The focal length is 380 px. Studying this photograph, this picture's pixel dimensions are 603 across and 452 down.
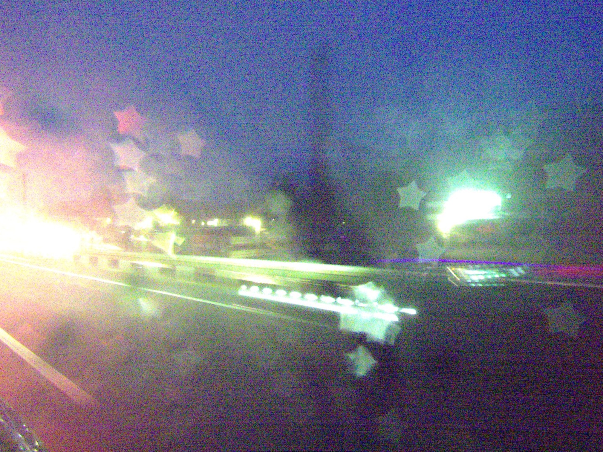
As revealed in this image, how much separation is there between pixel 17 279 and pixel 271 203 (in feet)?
117

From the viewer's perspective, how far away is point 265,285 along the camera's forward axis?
27.5 m

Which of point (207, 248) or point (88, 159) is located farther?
point (207, 248)

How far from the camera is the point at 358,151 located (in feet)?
54.0

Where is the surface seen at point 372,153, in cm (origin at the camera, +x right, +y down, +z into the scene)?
(328, -322, 1728)

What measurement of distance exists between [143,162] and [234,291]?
23.4 meters

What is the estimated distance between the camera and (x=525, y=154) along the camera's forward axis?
32.1 meters

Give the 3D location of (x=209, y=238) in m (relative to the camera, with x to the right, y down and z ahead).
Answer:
(-16.21, 2.22, 66.77)

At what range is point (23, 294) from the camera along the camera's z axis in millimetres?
9259

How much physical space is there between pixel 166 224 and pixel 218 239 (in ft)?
60.4

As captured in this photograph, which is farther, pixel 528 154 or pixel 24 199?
pixel 24 199

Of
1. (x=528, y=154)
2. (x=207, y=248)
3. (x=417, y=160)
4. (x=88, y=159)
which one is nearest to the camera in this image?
(x=88, y=159)

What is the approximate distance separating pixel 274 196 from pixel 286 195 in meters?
3.06

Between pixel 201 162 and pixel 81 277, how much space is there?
11736mm

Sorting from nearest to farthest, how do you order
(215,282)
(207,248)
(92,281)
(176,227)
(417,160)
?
(92,281) < (417,160) < (215,282) < (176,227) < (207,248)

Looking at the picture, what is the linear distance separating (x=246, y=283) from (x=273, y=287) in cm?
298

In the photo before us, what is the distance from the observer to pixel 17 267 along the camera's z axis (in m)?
16.9

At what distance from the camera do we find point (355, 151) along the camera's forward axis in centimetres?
1652

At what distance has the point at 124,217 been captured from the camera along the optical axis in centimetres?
5533

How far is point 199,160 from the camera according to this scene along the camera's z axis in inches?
123

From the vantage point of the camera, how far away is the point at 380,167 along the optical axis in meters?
41.1

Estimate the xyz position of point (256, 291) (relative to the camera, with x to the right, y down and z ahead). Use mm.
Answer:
(-3015, 4339, 25493)

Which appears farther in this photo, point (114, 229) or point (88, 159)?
point (114, 229)
